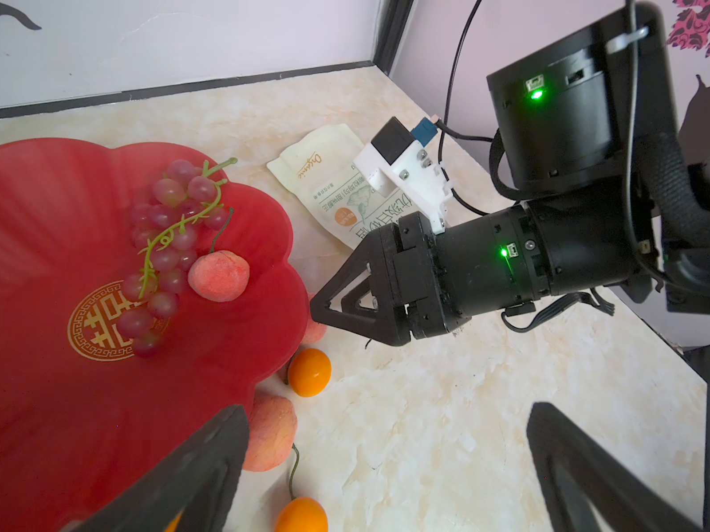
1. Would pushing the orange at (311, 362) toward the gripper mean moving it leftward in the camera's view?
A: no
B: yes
A
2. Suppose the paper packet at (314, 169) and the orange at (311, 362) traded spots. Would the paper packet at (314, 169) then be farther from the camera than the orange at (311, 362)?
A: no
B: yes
A
